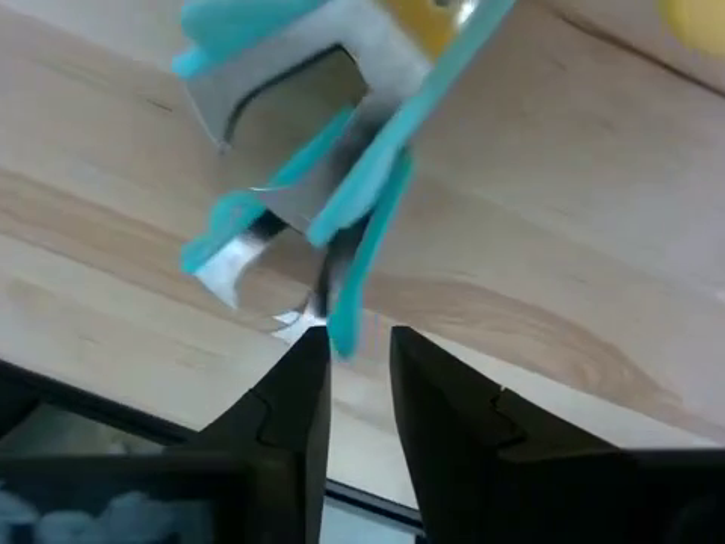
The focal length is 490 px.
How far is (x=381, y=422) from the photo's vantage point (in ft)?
0.57

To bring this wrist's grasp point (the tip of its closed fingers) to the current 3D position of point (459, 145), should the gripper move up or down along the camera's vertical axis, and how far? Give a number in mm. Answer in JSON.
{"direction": "up", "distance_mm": 46}

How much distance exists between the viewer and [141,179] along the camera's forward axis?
12.4 centimetres

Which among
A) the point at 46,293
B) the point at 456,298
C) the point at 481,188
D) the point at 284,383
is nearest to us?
the point at 284,383

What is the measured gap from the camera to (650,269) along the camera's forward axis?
0.12 metres

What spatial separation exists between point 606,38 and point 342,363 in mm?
109

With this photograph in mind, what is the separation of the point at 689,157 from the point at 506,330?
59mm

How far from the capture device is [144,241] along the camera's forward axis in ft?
0.45

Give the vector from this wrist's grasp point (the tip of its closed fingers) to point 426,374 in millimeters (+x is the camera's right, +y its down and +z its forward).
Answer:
(9, -2, -27)

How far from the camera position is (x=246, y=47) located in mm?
94

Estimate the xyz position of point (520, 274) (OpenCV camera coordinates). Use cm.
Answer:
(4.0, 0.1, 12.8)

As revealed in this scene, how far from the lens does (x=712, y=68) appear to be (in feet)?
0.31

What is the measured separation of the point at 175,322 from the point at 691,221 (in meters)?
0.14

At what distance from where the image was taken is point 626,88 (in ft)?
0.32

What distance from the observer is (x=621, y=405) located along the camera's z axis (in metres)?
0.15

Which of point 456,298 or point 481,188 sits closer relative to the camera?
point 481,188

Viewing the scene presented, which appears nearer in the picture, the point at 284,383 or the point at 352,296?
the point at 284,383

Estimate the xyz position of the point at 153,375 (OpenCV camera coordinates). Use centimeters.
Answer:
(-7.8, 3.8, 17.6)

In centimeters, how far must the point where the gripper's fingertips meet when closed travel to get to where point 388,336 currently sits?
3.8

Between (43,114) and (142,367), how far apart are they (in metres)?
0.10

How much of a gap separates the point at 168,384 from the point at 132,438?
43mm

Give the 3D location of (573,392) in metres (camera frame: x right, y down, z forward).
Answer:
(0.063, 0.036, 0.151)

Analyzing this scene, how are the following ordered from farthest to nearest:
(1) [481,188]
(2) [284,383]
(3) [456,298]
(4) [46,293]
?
(4) [46,293] > (3) [456,298] > (1) [481,188] > (2) [284,383]

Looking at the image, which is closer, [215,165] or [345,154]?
[345,154]

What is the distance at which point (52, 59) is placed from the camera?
10.7 cm

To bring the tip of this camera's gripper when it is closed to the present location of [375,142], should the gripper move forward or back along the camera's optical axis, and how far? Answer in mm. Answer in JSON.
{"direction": "back", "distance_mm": 23}

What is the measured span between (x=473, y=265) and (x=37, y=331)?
15.5 cm
